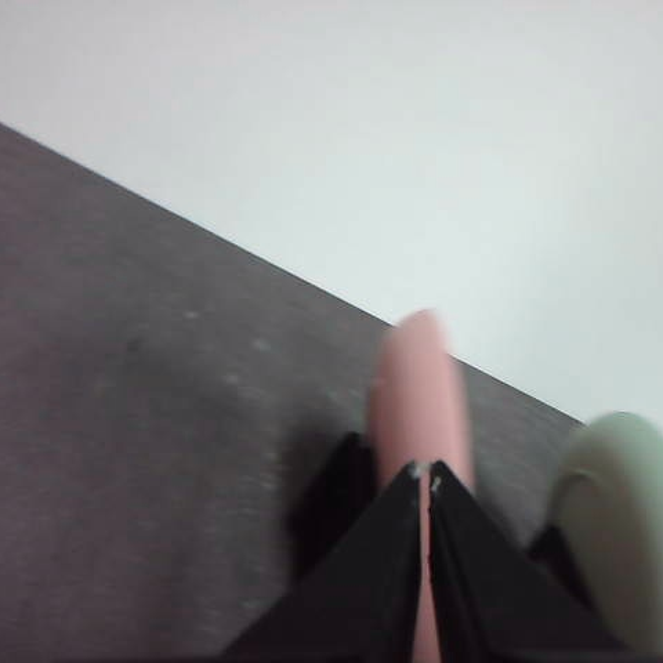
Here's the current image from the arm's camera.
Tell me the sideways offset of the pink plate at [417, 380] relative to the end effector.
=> 4 mm left
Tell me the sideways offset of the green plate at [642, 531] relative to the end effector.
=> 116 mm right
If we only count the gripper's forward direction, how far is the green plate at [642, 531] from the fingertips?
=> 175 mm
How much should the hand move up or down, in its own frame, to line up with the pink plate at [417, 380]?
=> 53 mm down
